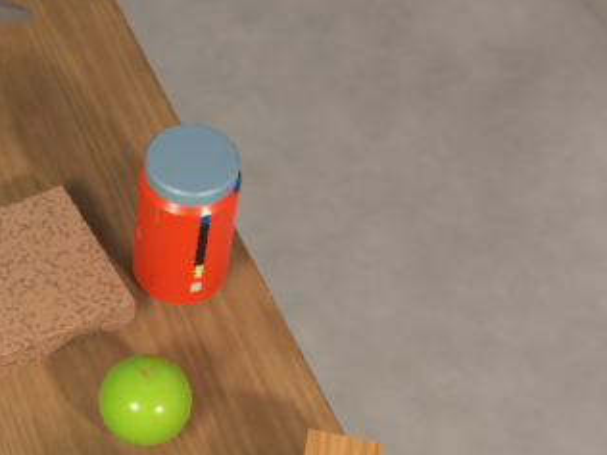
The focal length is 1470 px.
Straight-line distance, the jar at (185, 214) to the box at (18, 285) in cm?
14.5 centimeters

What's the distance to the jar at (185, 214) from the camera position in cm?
100.8 centimeters

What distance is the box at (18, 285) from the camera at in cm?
105.8 centimeters

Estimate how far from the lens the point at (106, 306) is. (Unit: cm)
105.8 centimeters

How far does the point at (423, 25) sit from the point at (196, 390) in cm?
138.6 centimeters

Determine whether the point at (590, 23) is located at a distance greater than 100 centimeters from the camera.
yes

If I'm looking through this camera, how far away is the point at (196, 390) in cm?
105.6 centimeters

